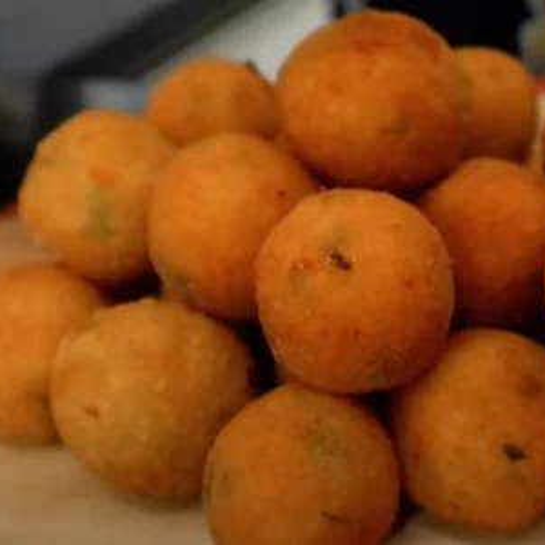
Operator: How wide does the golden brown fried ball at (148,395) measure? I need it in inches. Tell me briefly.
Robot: 1.6 inches, roughly.
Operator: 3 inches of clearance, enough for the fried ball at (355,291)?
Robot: yes
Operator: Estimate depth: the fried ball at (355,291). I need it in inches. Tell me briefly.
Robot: Depth: 14.9 inches.
